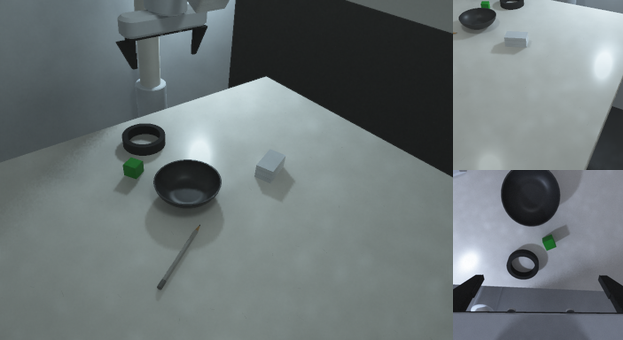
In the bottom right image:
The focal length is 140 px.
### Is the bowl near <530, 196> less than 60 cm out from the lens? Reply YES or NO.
YES

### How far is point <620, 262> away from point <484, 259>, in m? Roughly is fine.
0.44 m

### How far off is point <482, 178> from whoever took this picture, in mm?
329 mm

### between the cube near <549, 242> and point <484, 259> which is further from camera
Point <484, 259>

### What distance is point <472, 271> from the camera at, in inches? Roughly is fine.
18 in

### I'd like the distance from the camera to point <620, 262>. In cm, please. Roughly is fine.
45 cm

